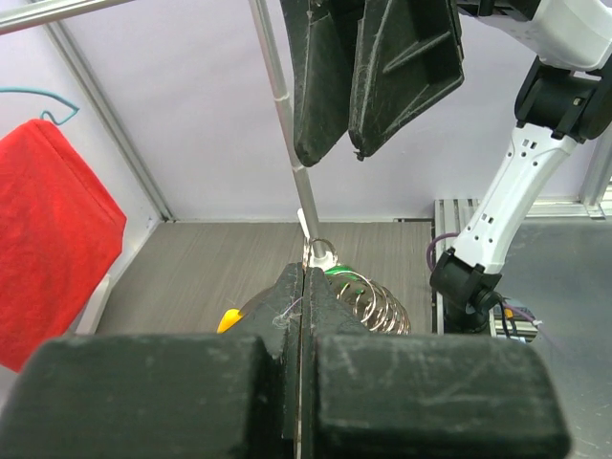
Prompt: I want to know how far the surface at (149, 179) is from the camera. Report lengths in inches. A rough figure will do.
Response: 38

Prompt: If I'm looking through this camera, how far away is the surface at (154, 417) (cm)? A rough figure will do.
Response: 3

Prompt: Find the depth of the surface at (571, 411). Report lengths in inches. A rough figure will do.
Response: 19

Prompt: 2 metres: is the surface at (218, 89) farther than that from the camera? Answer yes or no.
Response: No.

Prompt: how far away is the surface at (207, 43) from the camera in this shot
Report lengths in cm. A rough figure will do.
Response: 70

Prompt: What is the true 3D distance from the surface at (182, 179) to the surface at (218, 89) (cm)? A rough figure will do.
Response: 28

